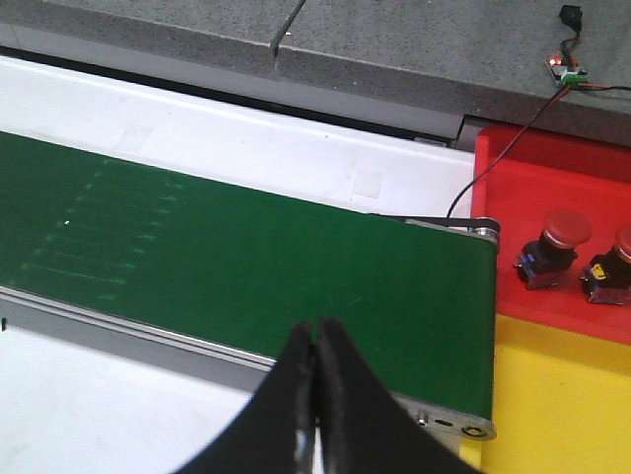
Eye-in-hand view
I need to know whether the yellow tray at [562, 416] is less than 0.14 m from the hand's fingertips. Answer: No
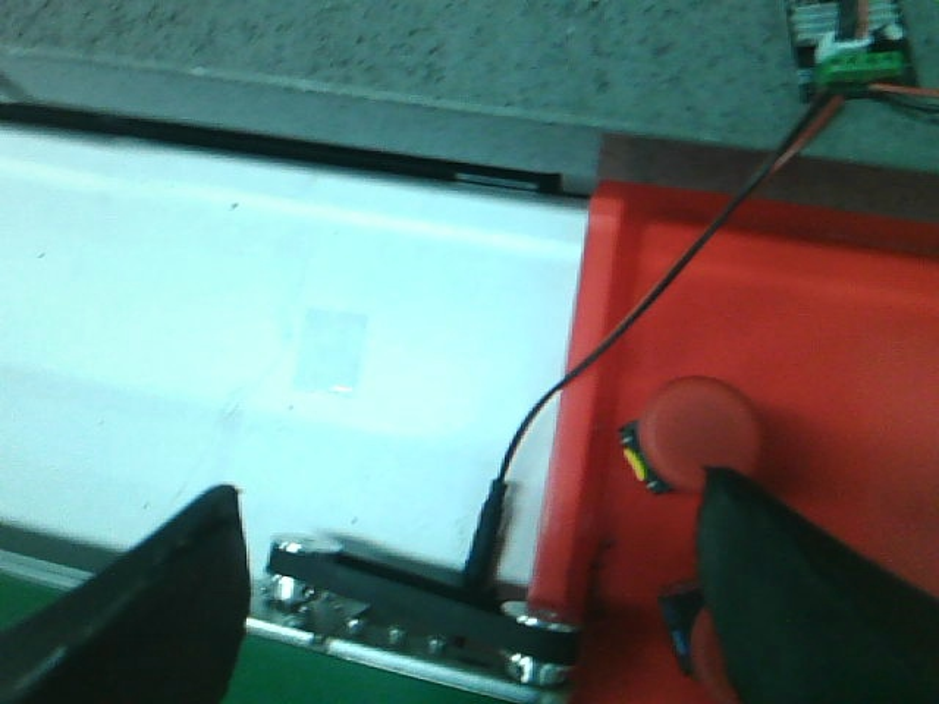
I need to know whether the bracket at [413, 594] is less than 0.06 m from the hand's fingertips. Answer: No
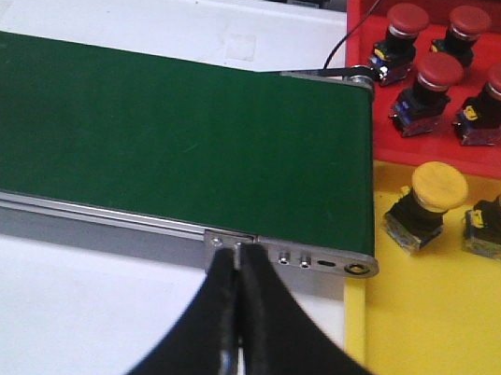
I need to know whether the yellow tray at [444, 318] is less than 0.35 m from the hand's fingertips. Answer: Yes
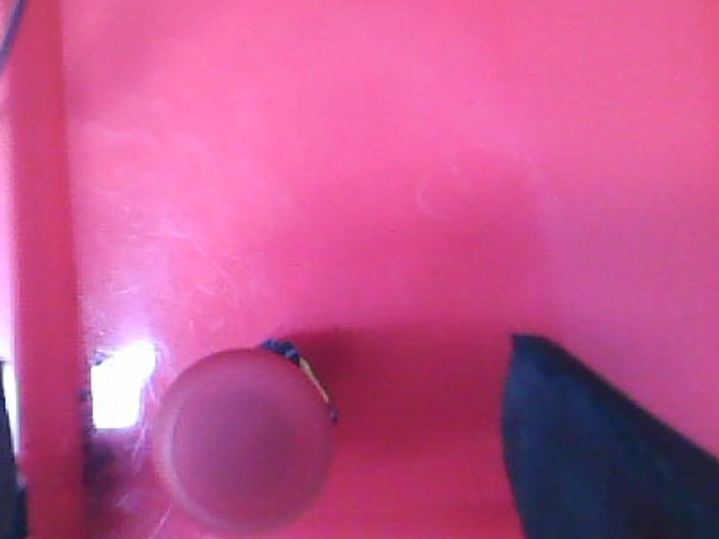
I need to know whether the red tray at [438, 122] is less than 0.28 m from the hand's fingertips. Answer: Yes
